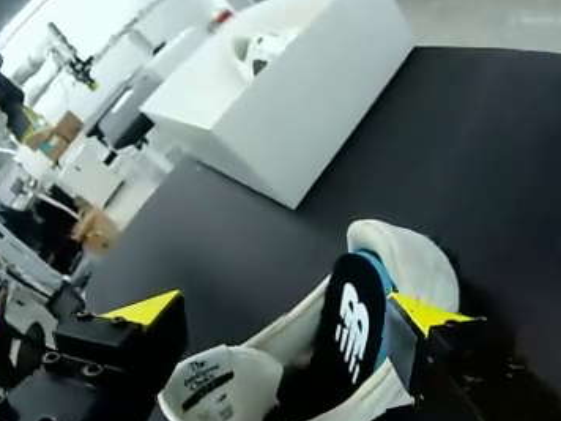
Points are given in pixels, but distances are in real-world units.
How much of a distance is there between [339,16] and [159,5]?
462.1 cm

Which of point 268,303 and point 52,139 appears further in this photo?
point 52,139

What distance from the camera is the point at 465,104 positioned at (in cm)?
30.8

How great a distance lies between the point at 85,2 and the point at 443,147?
4846mm

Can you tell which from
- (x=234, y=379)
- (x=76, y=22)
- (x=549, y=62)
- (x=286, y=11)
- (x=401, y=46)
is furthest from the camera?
(x=76, y=22)

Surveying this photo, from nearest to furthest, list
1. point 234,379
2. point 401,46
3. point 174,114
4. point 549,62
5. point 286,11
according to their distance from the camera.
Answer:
point 234,379 → point 549,62 → point 401,46 → point 286,11 → point 174,114

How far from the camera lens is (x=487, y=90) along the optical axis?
0.297 meters

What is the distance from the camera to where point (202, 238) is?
459 millimetres

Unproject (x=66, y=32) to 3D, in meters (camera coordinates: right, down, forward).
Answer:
(-2.860, -2.265, 3.277)

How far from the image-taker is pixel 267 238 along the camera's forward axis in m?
0.379

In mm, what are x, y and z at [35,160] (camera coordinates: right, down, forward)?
(-3257, -583, 3523)

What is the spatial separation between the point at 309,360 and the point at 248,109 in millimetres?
223

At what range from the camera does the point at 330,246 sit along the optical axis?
320 millimetres

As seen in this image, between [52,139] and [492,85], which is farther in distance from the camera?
[52,139]

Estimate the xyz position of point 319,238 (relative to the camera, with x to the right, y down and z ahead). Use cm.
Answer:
(3.8, 2.9, 33.3)

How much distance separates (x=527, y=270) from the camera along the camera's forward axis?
191 millimetres

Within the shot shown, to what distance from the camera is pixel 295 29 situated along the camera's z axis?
1.717 ft

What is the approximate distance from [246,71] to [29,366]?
2.238m

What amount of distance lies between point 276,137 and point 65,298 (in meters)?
1.816

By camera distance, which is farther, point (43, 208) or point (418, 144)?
point (43, 208)

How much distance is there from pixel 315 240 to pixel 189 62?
1.506 ft

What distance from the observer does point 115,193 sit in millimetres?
3455

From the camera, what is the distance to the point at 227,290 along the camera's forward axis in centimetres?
36.9
